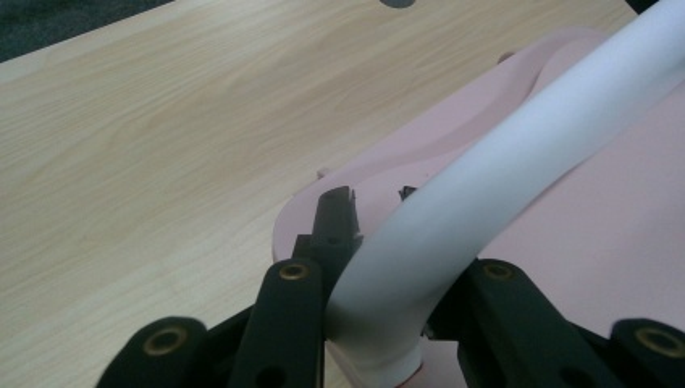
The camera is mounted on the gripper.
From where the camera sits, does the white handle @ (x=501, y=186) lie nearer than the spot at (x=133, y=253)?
yes

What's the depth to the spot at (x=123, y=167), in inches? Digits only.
11.4

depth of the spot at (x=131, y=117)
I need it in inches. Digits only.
11.9

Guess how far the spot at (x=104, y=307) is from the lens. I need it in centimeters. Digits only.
26.0

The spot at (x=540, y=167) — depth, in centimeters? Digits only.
7.5

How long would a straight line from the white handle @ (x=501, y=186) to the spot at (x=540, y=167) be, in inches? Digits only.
0.4

